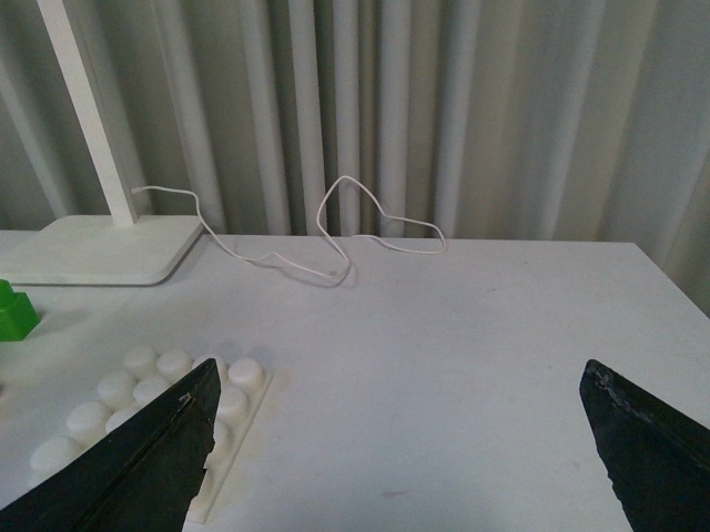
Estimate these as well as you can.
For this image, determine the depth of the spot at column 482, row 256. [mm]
548mm
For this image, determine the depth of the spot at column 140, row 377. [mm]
356mm
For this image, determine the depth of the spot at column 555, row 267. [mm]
522mm
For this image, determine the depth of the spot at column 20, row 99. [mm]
573mm
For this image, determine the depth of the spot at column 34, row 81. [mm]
578mm
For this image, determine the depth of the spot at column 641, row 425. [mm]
80mm
